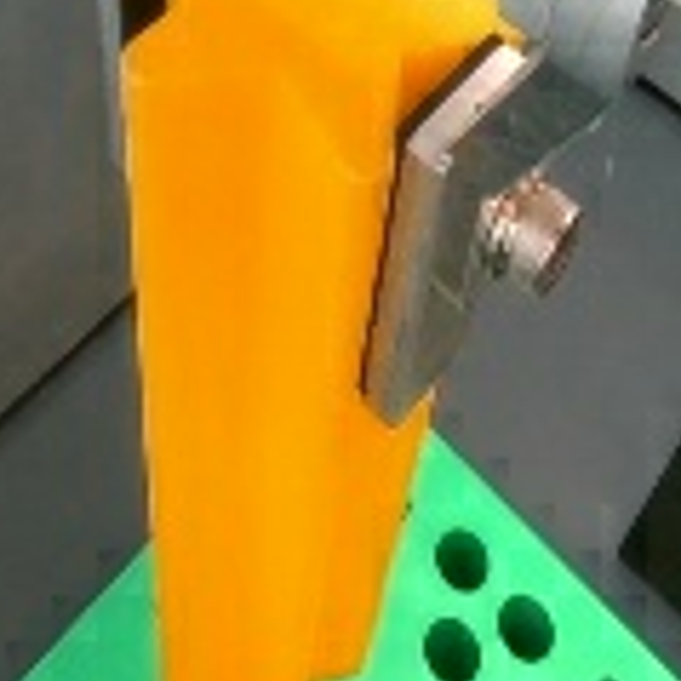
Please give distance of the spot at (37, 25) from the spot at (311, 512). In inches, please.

Roughly 13.9 in

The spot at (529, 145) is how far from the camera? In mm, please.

Roughly 112 mm

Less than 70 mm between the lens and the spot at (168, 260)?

No

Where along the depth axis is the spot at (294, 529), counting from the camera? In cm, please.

Roughly 15.6 cm

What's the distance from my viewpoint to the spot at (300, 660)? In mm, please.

Roughly 178 mm

